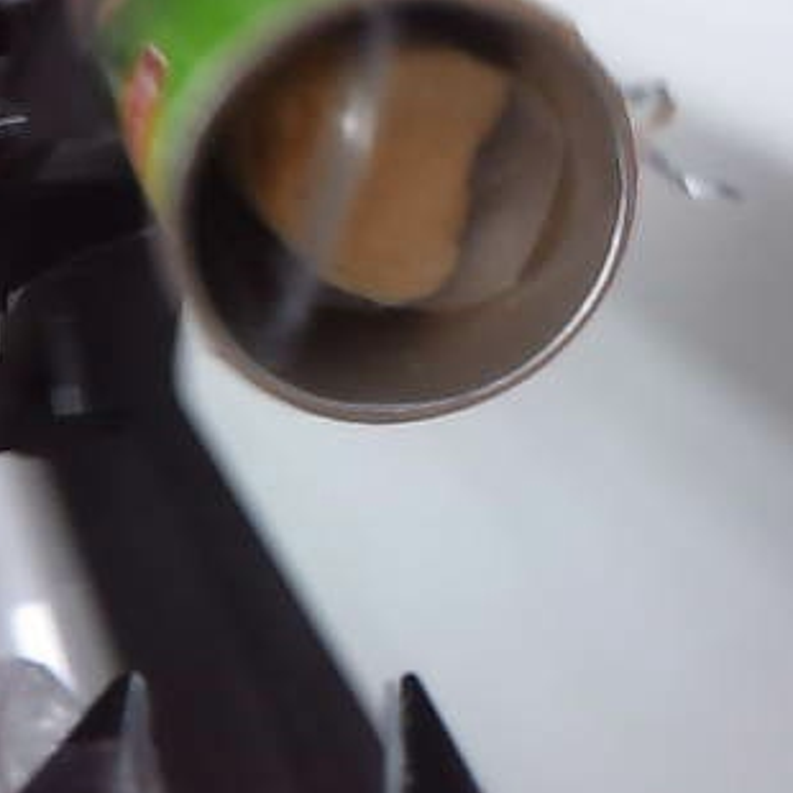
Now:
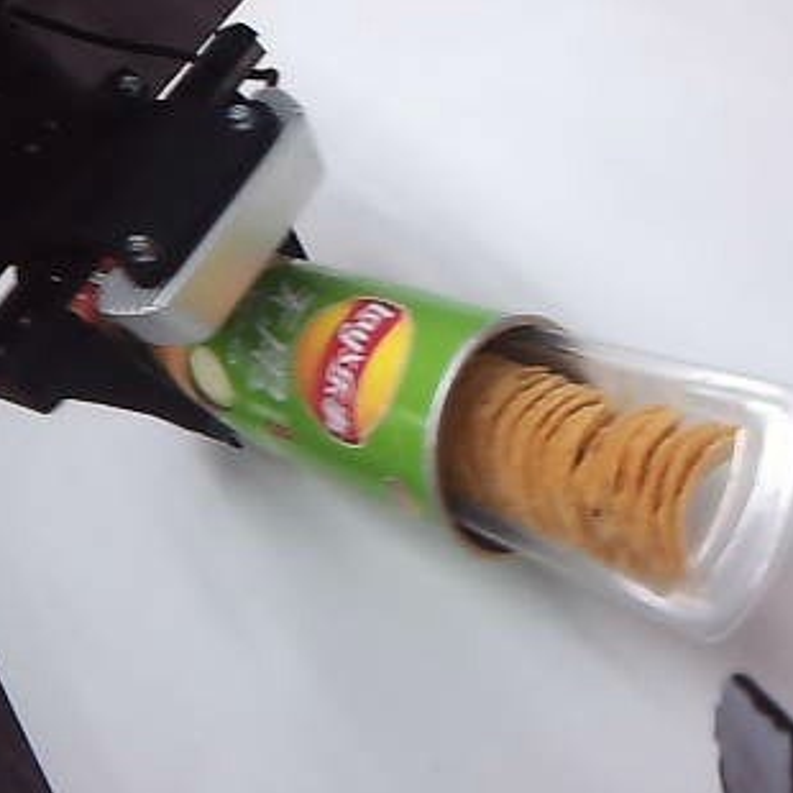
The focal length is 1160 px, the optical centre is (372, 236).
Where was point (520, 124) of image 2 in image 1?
out of view
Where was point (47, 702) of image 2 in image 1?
[334, 617]
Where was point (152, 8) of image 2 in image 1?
out of view
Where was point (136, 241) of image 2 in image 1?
moved
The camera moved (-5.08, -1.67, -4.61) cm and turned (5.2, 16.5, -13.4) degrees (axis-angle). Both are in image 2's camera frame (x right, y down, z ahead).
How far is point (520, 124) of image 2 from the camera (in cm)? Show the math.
Match in image 1: out of view, so can't triangulate
Depth by eye ≈ 48.9 cm
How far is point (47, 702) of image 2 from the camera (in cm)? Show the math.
Match in image 1: (334, 617)
Lens distortion: small
Without the rotation = (334, 617) rotated by (-5.2, -16.5, 13.4) degrees = (-131, 704)
Disparity in x = -131 - 47 = -178 px
Pixels from centre = -131 - 372 = -503 px
Depth = (focal length × move right - pixels from centre × move ahead) / disparity = (1160 × (-5.08) - (-503) × (-4.61)) / (-178) = (-5892.8 - 2318.83) / (-178) = -8211.63 / (-178) = 46.1 cm
